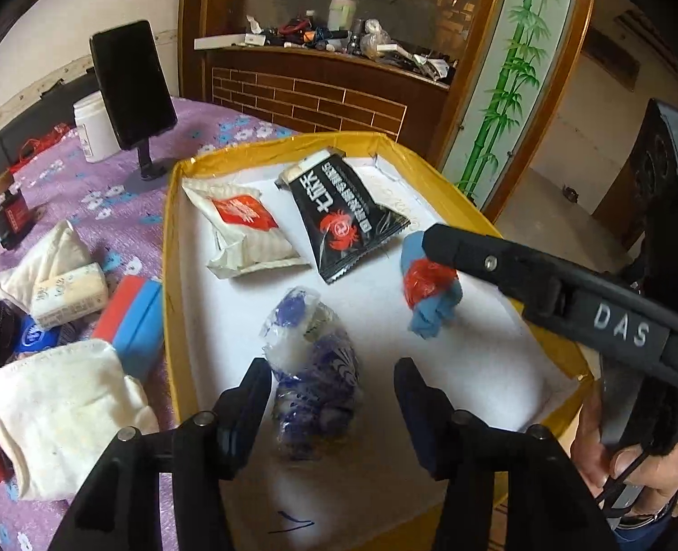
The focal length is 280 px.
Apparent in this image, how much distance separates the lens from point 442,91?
63.8 centimetres

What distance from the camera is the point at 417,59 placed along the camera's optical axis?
24.67 inches

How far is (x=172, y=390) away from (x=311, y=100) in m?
0.989

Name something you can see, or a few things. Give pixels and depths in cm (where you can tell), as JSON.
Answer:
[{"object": "purple flowered cover", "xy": [122, 186], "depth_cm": 24.7}, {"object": "stand", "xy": [131, 85]}, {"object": "white jar", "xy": [93, 127]}, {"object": "red crab", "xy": [341, 218], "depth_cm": 19.5}, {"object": "red label", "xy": [242, 210], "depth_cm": 18.1}, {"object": "blue-patterned clear bag", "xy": [316, 376]}]

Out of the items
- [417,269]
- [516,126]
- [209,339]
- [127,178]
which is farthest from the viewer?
[516,126]

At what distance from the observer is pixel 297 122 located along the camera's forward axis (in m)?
0.919

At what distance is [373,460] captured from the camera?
0.125 meters

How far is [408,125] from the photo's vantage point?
0.764 metres

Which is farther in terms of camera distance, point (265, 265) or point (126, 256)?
point (126, 256)

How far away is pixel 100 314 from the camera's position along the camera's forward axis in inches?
5.82

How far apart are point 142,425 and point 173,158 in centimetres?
32.0

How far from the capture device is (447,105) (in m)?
0.661

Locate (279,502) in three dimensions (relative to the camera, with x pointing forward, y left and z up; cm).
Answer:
(10.3, 3.0, -11.4)

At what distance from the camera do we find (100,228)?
20.0cm

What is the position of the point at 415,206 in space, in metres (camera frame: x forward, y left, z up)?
(0.271, -0.078, 0.072)

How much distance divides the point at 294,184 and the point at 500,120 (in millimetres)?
863

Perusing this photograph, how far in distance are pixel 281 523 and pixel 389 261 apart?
0.194 meters

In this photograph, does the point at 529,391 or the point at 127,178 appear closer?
the point at 529,391
